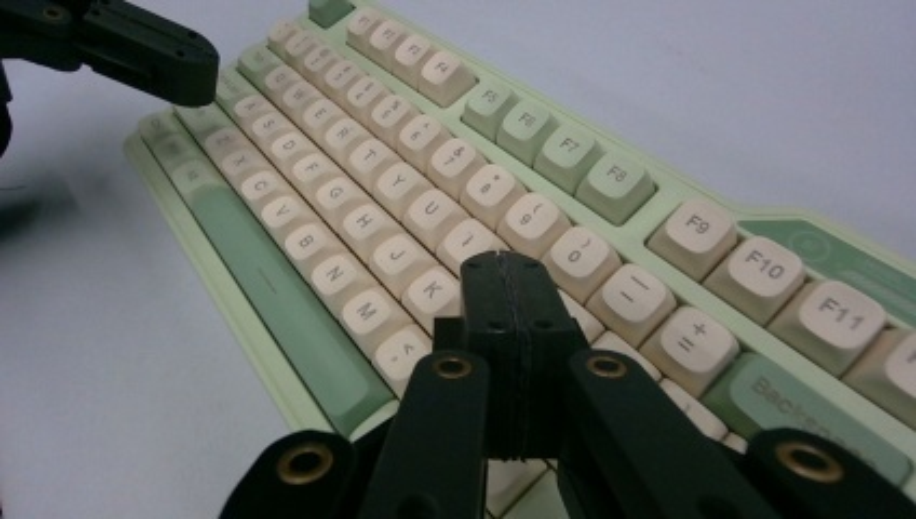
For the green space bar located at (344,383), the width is 0.017m.
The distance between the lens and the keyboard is 0.176m.
